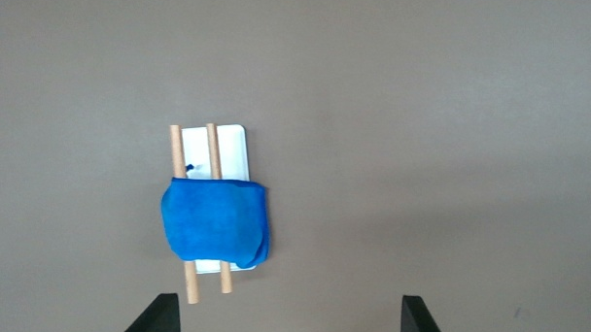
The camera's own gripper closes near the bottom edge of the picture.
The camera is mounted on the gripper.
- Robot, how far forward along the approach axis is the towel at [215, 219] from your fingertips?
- 362 millimetres
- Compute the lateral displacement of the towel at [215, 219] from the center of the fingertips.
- 129 millimetres to the left
